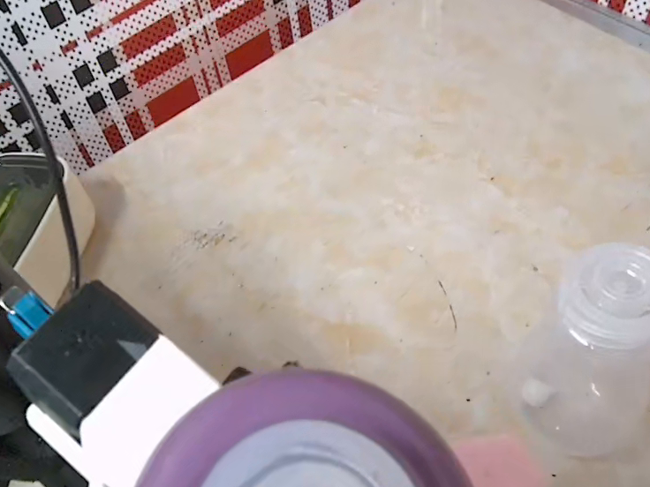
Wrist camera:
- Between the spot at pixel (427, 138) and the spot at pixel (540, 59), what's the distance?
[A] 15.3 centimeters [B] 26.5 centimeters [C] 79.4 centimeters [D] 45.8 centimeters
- A
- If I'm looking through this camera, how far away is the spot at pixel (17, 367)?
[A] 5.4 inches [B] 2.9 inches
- A
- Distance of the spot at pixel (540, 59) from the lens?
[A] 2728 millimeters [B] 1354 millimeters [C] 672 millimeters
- C
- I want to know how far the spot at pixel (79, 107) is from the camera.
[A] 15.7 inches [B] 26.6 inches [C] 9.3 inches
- B
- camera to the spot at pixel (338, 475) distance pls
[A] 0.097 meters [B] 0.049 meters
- A
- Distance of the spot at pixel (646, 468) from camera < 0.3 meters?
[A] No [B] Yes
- A
